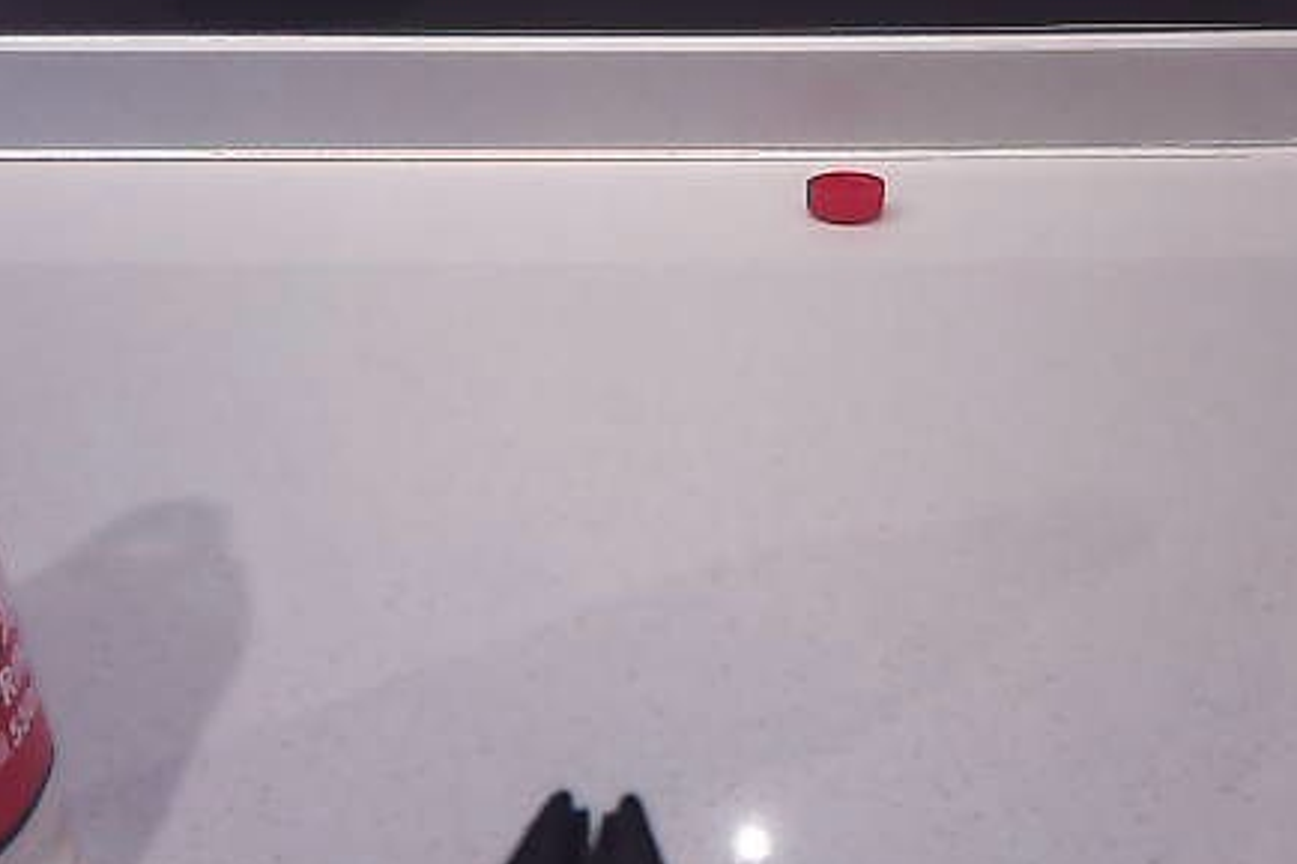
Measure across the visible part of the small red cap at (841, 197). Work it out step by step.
True span ≈ 3.3 cm
Edge pixels: (808, 197), (886, 197)
Span in the image = 886 − 808 = 78 px
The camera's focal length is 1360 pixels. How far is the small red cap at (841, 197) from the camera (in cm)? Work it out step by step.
Depth = focal length × true span ÷ span in the image = 1360 × 3.3 ÷ 78 = 57.5 cm
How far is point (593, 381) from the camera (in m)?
0.437
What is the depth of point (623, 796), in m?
0.257
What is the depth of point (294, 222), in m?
0.576
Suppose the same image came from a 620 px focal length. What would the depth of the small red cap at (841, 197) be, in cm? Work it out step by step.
Depth = focal length × true span ÷ span in the image = 620 × 3.3 ÷ 78 = 26.2 cm
